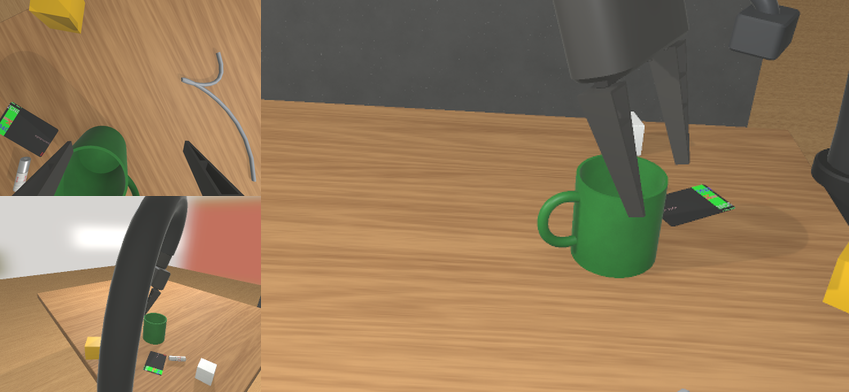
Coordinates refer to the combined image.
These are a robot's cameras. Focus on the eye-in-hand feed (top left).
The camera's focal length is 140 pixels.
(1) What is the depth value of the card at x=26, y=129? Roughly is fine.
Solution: ~9 inches
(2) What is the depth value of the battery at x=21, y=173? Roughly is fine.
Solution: ~8 inches
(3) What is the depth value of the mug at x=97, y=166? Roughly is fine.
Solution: ~9 inches
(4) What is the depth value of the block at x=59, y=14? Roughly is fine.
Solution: ~7 inches
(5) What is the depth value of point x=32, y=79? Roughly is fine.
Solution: ~9 inches
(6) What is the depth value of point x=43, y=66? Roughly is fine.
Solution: ~9 inches
